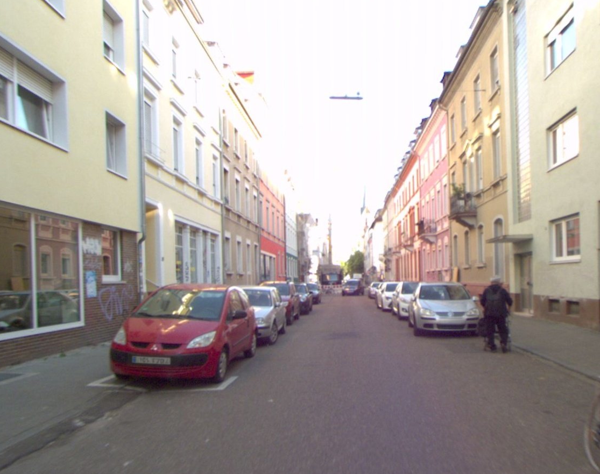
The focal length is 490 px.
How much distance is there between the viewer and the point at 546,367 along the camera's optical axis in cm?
852

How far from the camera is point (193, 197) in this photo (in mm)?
19727

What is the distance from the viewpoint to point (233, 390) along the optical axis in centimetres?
770

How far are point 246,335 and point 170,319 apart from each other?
1.43 meters

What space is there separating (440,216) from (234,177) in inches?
537

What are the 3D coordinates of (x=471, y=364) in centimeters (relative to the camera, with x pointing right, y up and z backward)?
(340, -249, -908)

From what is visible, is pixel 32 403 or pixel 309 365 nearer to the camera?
pixel 32 403

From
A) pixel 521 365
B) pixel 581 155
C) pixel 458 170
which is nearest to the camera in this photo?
pixel 521 365

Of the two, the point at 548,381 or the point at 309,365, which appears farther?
the point at 309,365

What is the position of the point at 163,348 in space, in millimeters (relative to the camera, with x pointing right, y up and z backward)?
(-1894, -1607, -7134)

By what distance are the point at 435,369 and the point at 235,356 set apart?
357cm

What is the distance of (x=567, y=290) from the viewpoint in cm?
1265

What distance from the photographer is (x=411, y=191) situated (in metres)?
45.0

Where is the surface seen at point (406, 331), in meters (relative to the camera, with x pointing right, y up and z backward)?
(3.36, -2.95, -14.72)

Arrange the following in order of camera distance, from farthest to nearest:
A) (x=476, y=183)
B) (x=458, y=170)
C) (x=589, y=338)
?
(x=458, y=170) → (x=476, y=183) → (x=589, y=338)

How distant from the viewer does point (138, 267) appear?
1428cm

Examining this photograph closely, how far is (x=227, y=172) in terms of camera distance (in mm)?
25797

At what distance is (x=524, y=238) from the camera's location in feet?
51.7

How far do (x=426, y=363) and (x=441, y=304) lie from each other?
3.84 m

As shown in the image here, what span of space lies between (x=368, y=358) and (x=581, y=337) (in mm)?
5599

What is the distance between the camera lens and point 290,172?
5411 cm

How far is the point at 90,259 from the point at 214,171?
12419 mm

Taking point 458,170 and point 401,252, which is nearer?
point 458,170
